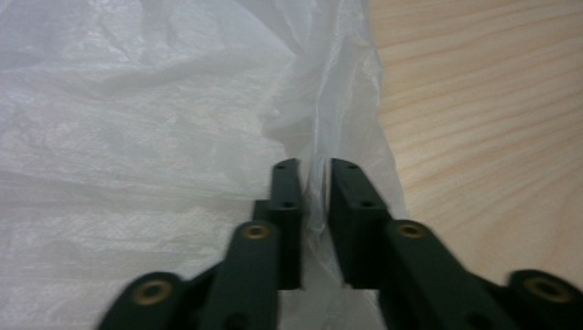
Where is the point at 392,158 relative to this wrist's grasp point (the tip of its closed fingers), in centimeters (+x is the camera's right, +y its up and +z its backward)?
(3.0, 1.0, -0.3)

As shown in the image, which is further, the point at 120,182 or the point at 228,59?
the point at 228,59

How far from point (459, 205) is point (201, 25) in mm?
150

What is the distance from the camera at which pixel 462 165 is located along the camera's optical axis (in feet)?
0.421

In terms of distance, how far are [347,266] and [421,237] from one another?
21mm

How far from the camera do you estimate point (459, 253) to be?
0.111m

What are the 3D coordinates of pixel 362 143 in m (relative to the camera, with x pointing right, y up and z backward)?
(0.026, 0.008, -0.111)

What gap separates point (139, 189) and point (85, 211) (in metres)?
0.016

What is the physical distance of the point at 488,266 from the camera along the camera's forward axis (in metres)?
0.109

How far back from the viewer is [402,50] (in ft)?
0.522

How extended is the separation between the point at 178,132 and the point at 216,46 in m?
0.058

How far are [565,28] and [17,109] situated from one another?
28.1 cm

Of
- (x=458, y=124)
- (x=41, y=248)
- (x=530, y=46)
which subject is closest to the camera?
(x=41, y=248)

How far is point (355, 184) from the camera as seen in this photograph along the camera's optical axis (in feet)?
0.276

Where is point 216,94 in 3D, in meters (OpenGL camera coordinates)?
(-0.032, 0.030, -0.126)

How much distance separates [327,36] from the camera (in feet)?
0.504

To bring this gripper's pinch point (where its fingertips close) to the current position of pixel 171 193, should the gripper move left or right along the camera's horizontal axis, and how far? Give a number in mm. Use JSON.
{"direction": "left", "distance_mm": 48}

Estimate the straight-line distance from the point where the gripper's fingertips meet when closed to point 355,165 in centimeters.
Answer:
2.4

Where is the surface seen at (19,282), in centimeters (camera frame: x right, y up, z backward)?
(-7.2, -3.1, -7.9)

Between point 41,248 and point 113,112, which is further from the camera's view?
point 113,112

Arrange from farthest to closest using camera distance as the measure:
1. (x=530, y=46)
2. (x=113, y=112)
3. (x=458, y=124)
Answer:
(x=530, y=46), (x=458, y=124), (x=113, y=112)

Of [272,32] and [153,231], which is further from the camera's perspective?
[272,32]

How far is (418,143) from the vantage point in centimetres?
13.2

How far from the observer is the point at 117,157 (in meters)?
0.100

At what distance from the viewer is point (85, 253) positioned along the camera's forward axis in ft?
0.276

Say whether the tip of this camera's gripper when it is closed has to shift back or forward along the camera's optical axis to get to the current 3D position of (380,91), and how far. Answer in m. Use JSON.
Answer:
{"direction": "forward", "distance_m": 0.024}

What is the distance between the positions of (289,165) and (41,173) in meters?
0.078
